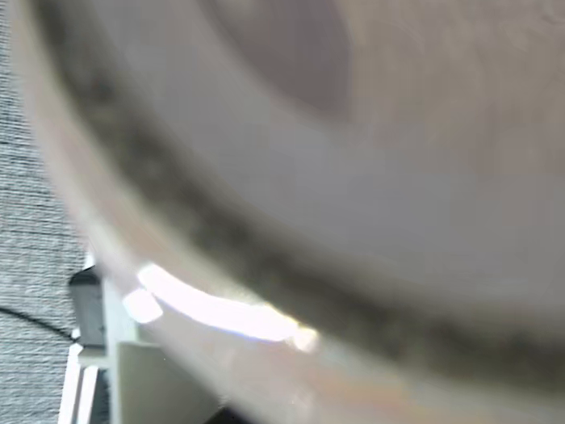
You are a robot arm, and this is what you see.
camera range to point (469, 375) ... 10.9 centimeters
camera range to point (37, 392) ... 79.2 centimeters
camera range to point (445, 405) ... 9.2 centimeters
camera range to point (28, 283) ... 75.5 centimeters
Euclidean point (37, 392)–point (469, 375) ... 76.5 centimeters
